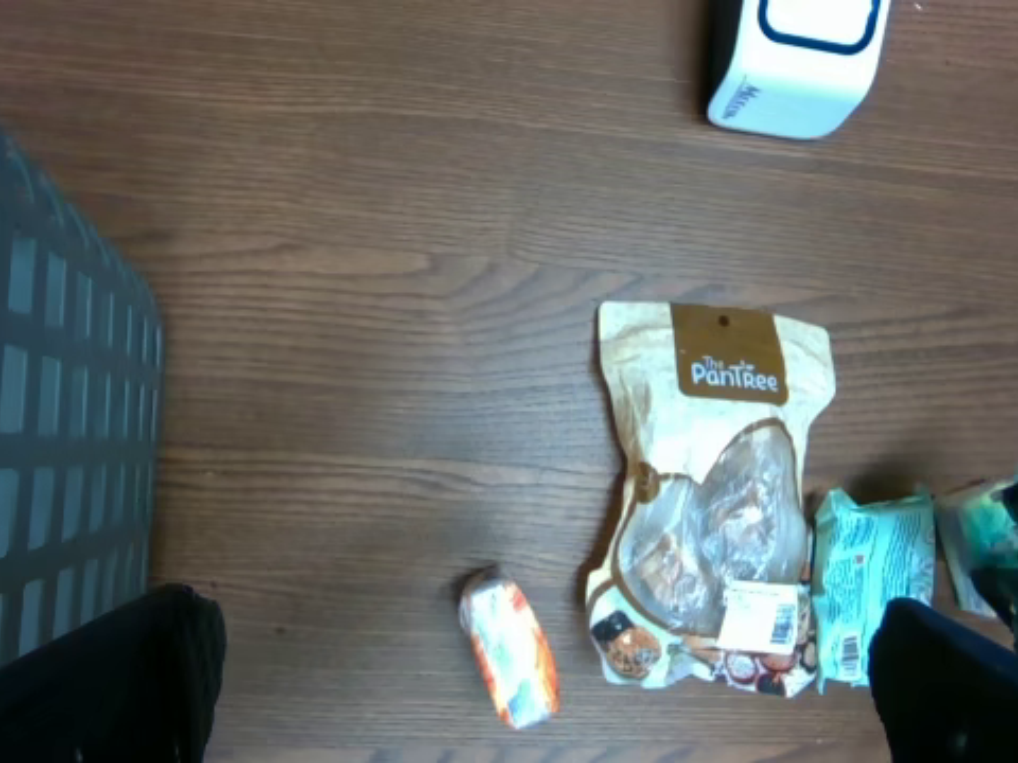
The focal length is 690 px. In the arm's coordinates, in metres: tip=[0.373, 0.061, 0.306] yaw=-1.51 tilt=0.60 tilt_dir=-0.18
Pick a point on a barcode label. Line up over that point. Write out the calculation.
Barcode label: pixel (851, 670)
Where the gripper would land: (451, 507)
Error right in the image ≈ 0.240 m
Error up in the image ≈ -0.097 m
Image right, in the arm's axes = (cos(yaw), sin(yaw)) = (cos(-1.51), sin(-1.51)) = (0.061, -0.998)
Image up, in the arm's axes = (-sin(yaw), cos(yaw)) = (0.998, 0.061)
Move = error right × image right + error up × image up = 0.240 × (0.061, -0.998) + (-0.097) × (0.998, 0.061) = (-0.082, -0.245) m
New position = tip + move = (0.373, 0.061) + (-0.082, -0.245) = (0.291, -0.184) m
Length of the move = √((-0.082)² + (-0.245)²) = 0.258 m
Already lined up (within 0.02 m)? 0.258 ≥ 0.02, so no
